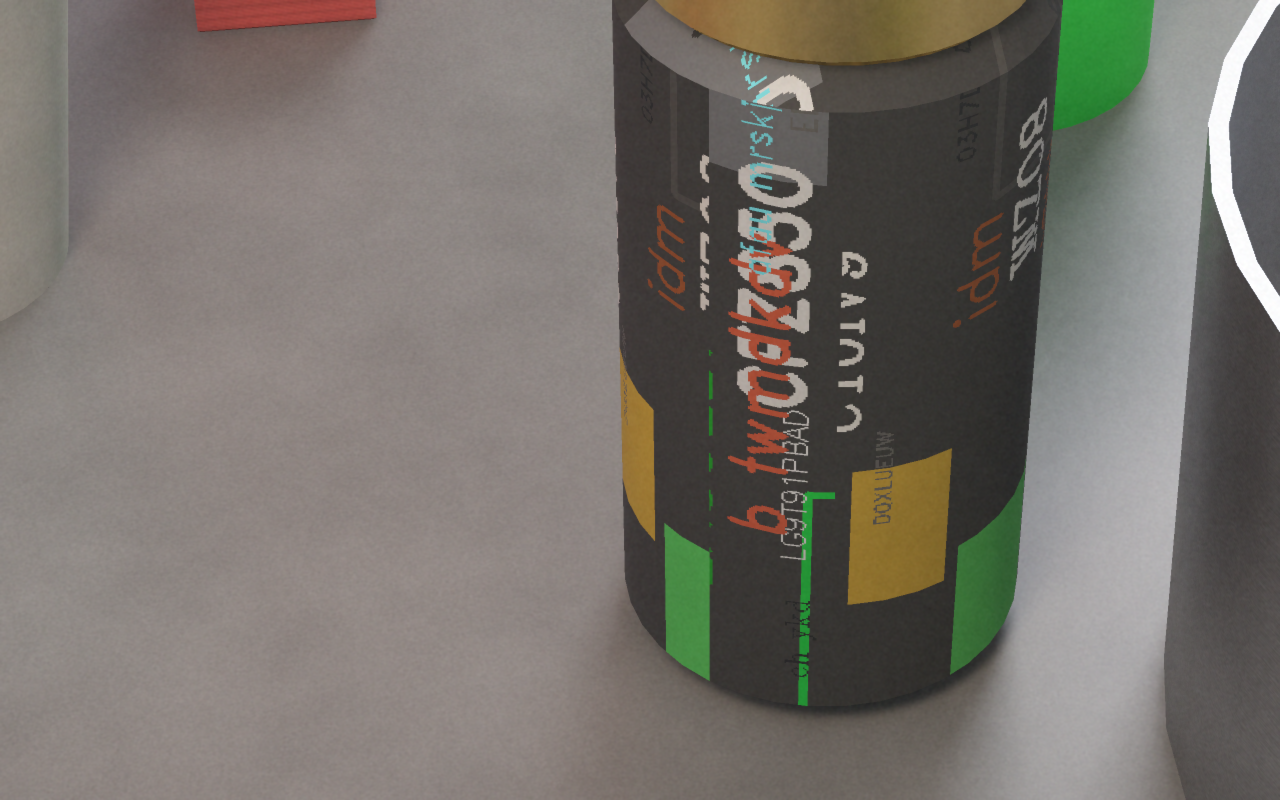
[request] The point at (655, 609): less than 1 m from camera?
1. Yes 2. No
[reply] 1. Yes
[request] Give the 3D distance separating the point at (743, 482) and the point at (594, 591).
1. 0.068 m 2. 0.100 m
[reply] 1. 0.068 m
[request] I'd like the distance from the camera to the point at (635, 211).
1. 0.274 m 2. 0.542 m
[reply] 2. 0.542 m
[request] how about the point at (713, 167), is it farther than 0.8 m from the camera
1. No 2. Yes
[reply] 1. No
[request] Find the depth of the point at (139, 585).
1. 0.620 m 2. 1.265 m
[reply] 1. 0.620 m
